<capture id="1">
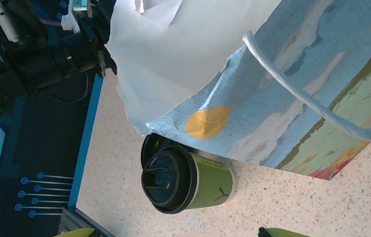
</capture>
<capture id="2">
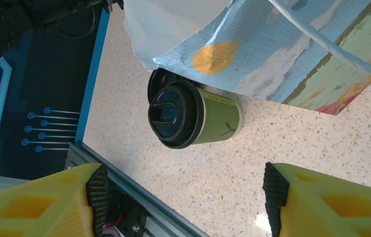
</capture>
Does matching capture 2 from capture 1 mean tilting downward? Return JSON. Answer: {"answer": "yes"}
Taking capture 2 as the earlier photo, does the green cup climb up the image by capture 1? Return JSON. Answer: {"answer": "no"}
